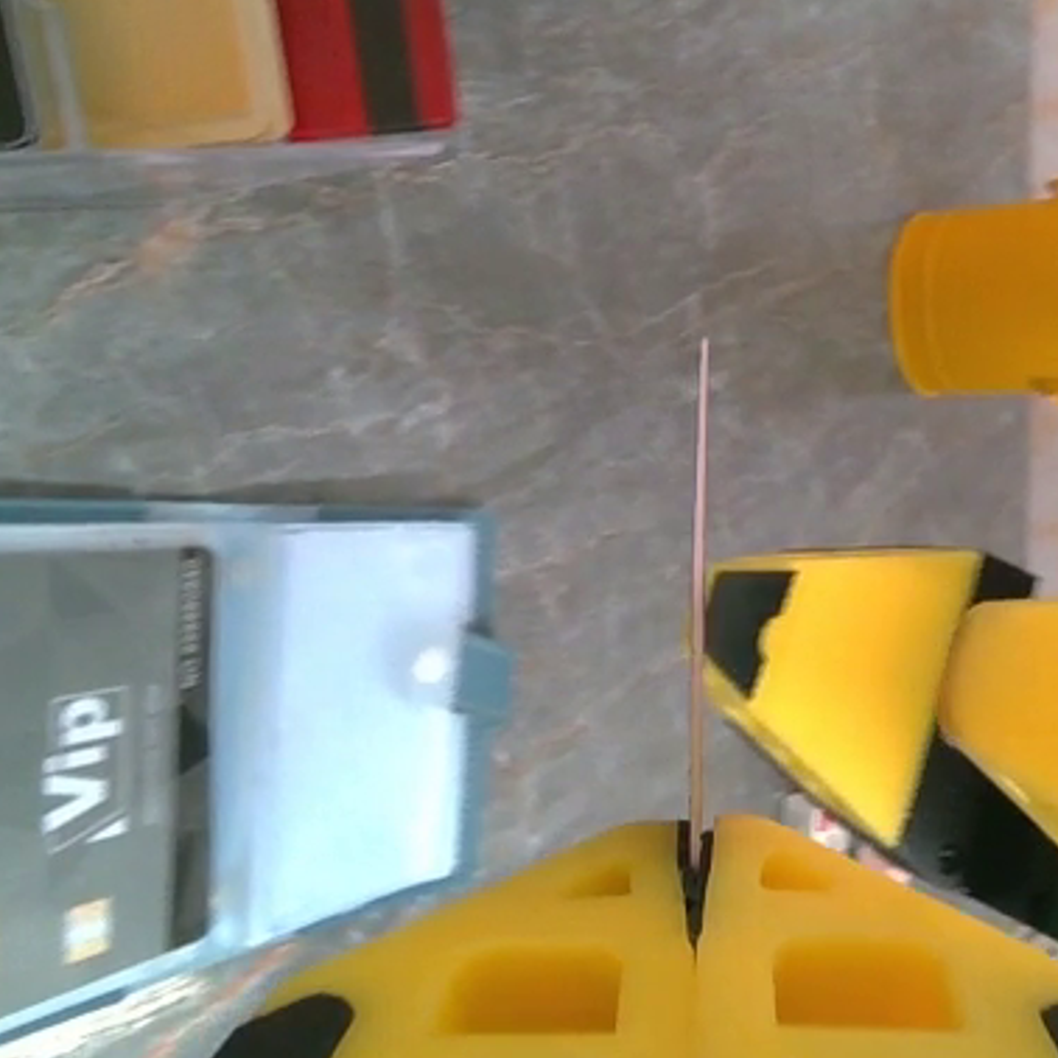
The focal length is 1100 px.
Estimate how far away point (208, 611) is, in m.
0.237
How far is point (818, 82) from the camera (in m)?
0.466
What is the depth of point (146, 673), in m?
0.225
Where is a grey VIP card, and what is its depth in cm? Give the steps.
Position in the image: (71, 650)
Edge pixels: (65, 991), (75, 552)
Apparent size = sqrt((75 - 65)**2 + (991 - 552)**2) = 439 px
True size ~ 8.6 cm
Distance from the camera = focal length * true size / apparent size = 1100 * 8.6 / 439 = 21.5 cm
